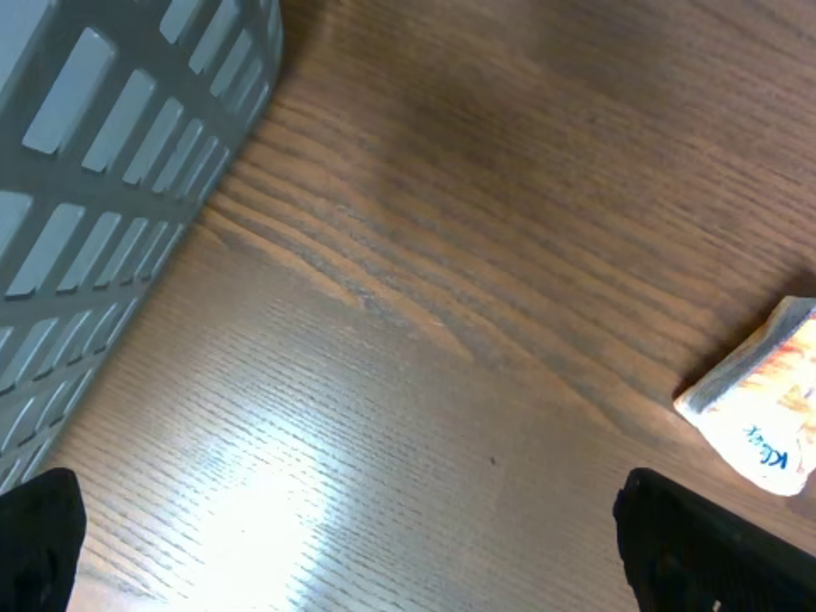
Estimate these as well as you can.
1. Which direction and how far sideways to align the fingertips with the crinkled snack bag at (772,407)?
The lateral move that lines the hand up with the crinkled snack bag is 18 centimetres to the right.
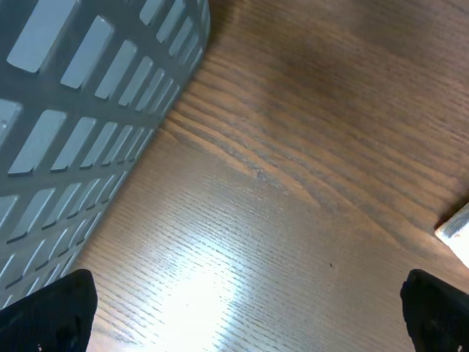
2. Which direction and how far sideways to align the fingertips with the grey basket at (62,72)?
The lateral move that lines the hand up with the grey basket is 6 centimetres to the left.
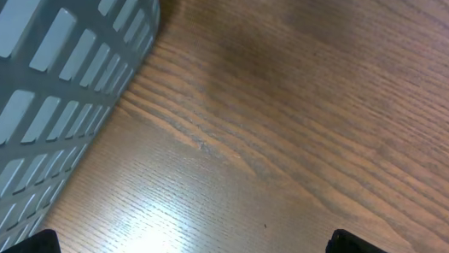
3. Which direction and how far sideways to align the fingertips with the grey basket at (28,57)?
The lateral move that lines the hand up with the grey basket is 6 centimetres to the left.
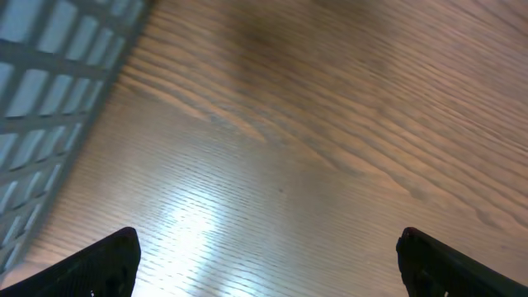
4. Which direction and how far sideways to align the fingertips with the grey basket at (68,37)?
The lateral move that lines the hand up with the grey basket is 11 centimetres to the left.
